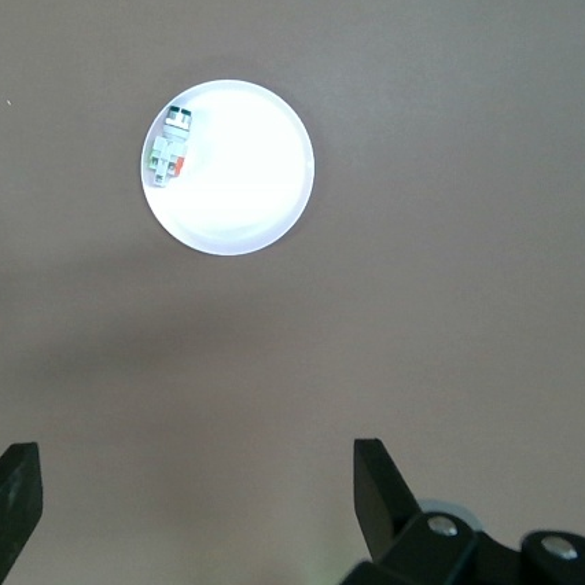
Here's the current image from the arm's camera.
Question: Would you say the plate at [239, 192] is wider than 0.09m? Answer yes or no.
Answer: yes

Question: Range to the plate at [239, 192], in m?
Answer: It's 0.584m away.

